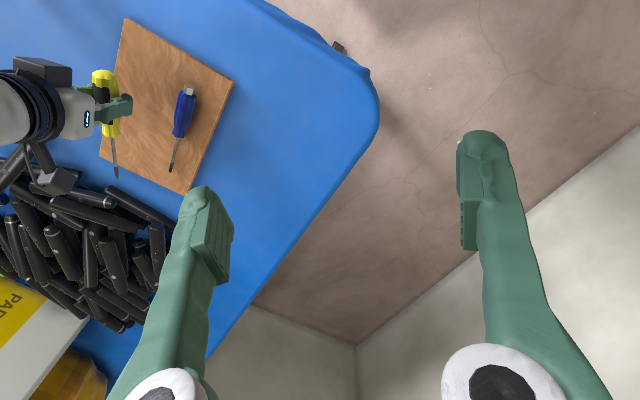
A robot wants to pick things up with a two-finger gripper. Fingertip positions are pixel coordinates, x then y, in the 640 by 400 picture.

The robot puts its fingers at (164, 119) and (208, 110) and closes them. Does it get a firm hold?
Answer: Yes

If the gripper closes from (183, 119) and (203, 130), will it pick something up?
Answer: No

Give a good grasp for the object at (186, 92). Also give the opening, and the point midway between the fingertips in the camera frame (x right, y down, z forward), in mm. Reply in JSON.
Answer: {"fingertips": [[168, 126], [192, 137]], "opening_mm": 42, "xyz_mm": [-240, -118, 528]}

